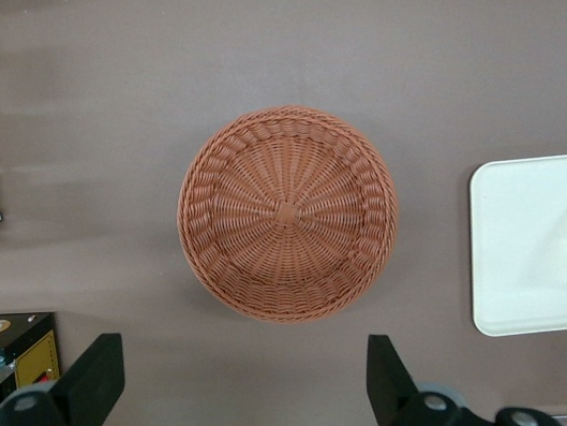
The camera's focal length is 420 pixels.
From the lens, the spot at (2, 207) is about 60.2 cm away.
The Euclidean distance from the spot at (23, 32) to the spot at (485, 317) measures 78.4 cm.
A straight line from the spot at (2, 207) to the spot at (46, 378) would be 25.6 cm long.
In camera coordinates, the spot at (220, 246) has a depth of 60.1 cm.
